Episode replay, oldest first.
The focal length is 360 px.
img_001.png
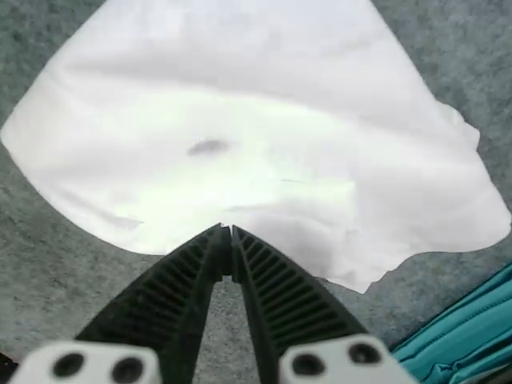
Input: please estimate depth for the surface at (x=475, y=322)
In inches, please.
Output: about 8.3 inches
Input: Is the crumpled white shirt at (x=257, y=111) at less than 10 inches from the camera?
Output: yes
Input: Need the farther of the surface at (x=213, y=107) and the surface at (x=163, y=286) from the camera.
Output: the surface at (x=213, y=107)
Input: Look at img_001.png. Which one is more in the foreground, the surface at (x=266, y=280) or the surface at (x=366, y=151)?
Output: the surface at (x=266, y=280)
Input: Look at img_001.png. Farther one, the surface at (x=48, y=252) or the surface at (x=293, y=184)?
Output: the surface at (x=48, y=252)
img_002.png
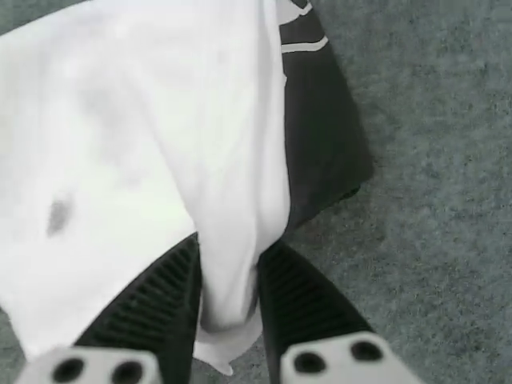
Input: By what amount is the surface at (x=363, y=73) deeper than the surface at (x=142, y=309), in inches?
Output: about 5.3 inches
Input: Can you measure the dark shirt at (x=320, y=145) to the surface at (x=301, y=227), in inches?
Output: about 2.3 inches
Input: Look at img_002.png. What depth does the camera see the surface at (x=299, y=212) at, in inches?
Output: about 8.1 inches
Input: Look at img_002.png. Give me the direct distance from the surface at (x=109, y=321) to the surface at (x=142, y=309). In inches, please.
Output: about 0.3 inches
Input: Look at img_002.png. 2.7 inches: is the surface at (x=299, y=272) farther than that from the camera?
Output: yes
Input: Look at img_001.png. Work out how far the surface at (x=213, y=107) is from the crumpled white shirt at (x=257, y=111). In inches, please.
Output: about 0.8 inches
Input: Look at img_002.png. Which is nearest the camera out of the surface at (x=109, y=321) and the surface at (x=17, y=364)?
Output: the surface at (x=109, y=321)
